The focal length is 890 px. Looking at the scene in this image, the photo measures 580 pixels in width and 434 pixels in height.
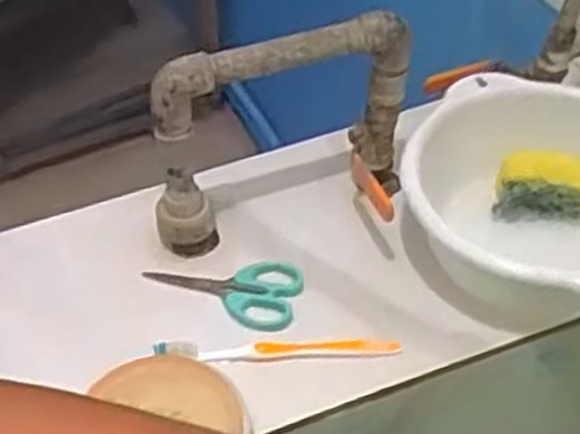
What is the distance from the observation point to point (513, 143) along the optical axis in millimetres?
715

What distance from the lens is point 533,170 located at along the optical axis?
67.2 cm

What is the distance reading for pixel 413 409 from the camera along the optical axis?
684 mm

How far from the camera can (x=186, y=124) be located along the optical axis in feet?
2.056

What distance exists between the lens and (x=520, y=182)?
673 mm

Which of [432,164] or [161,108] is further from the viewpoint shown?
[432,164]

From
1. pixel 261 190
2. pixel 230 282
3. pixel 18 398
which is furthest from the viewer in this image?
pixel 261 190

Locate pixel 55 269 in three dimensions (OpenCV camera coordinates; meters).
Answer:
(-0.197, 0.044, 0.730)

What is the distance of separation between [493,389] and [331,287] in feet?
0.488

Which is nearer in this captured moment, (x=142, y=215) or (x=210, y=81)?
(x=210, y=81)

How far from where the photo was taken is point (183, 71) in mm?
591

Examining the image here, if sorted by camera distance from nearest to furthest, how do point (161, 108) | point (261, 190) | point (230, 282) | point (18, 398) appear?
point (18, 398) → point (161, 108) → point (230, 282) → point (261, 190)

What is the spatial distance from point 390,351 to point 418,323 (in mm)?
39

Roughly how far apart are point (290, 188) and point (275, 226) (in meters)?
0.038

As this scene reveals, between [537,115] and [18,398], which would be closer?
[18,398]

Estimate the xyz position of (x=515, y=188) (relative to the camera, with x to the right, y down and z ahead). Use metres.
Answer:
(0.168, -0.020, 0.678)

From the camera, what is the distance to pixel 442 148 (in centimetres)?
71.1

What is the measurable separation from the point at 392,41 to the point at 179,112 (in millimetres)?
158

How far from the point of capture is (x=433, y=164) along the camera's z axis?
714 millimetres

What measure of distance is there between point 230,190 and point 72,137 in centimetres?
128.5

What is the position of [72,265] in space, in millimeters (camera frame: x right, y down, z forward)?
(-182, 41, 730)

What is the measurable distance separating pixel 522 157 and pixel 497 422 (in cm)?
21.5

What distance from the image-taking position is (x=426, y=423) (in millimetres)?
705
